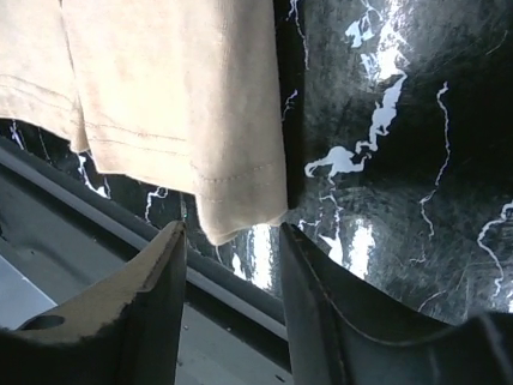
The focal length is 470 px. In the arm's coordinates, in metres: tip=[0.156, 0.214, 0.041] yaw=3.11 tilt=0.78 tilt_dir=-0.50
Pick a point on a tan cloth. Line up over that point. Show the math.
Tan cloth: at (145, 64)
Where the gripper would land: (271, 203)
Gap right in the picture ≈ -0.066 m
Gap up in the picture ≈ 0.034 m
Picture right, in the arm's axes = (cos(yaw), sin(yaw)) = (cos(3.11), sin(3.11)) = (-1.000, 0.032)
Picture up, in the arm's axes = (-sin(yaw), cos(yaw)) = (-0.032, -1.000)
Move = gap right * picture right + gap up * picture up = -0.066 * (-1.000, 0.032) + 0.034 * (-0.032, -1.000) = (0.065, -0.036) m
Goal = tip + move = (0.156, 0.214) + (0.065, -0.036) = (0.221, 0.178) m
Distance to move = sqrt(0.065^2 + (-0.036)^2) = 0.074 m
Lined up before moving (within 0.02 m)? 0.074 >= 0.02, so no
